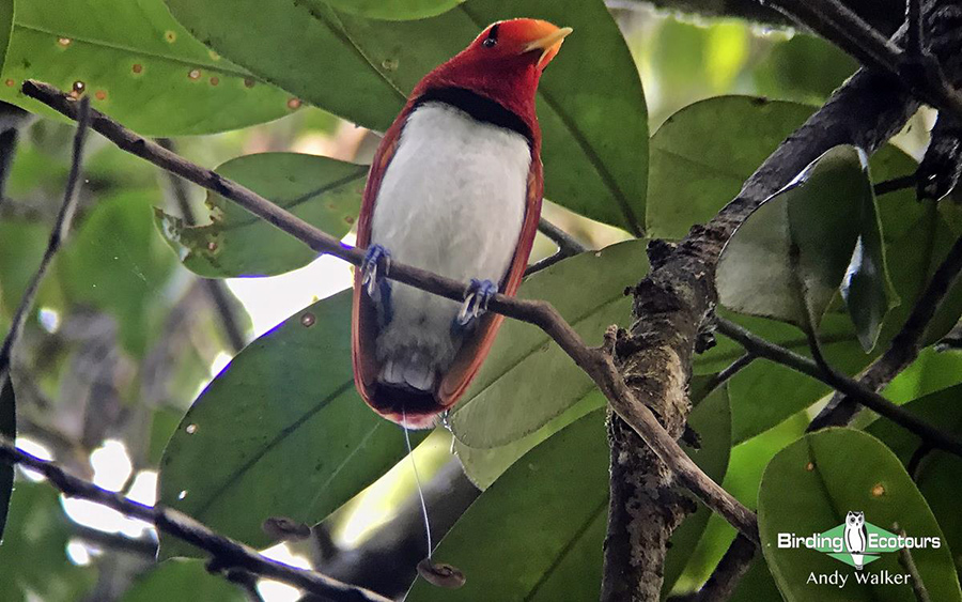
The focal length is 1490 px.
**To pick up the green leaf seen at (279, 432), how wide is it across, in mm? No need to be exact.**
68

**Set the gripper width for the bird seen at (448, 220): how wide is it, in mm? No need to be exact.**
69

